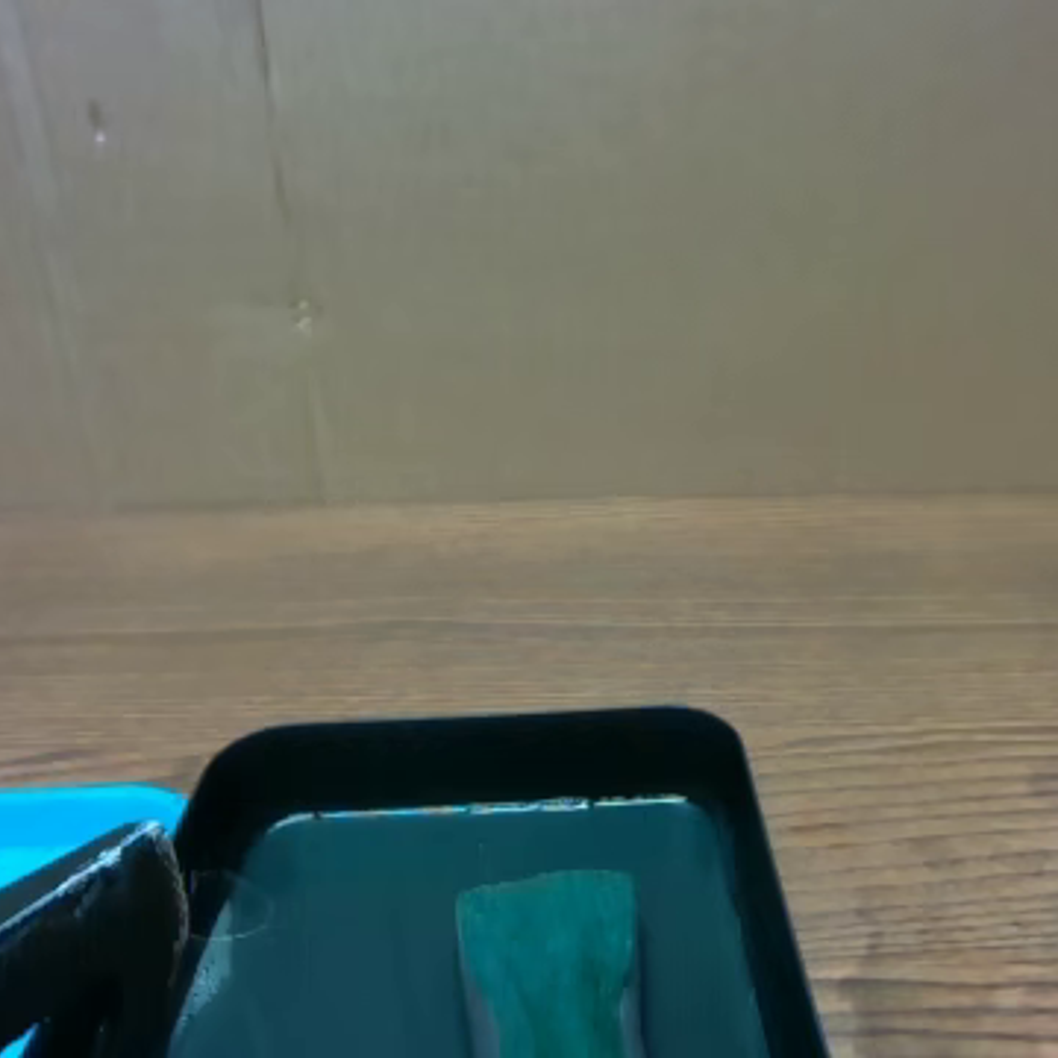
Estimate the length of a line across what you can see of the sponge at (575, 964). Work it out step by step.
Real size ≈ 5.0 cm
Edges: (460, 966), (637, 963)
Size in pixels = sqrt((637 - 460)^2 + (966 - 963)^2) = 177 px
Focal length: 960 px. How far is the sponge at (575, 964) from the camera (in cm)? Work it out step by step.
Distance from the camera = focal length * real size / size in pixels = 960 * 5.0 / 177 = 27.1 cm
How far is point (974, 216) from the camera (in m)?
0.578
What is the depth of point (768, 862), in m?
0.295
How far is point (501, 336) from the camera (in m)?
0.595
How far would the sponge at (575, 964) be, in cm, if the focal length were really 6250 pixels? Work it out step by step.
Distance from the camera = focal length * real size / size in pixels = 6250 * 5.0 / 177 = 176.6 cm
